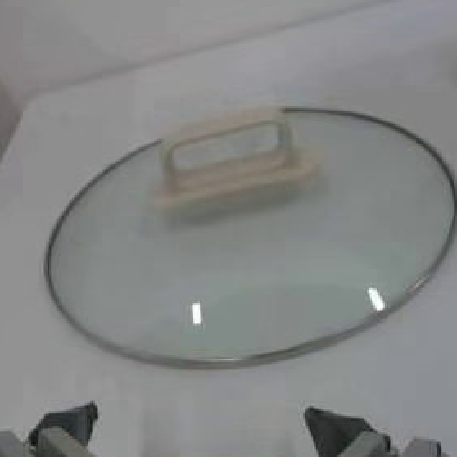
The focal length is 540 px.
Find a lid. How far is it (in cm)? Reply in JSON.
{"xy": [254, 243], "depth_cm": 35.0}
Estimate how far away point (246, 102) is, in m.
0.51
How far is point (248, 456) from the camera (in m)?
0.25
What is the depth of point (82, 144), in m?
0.53
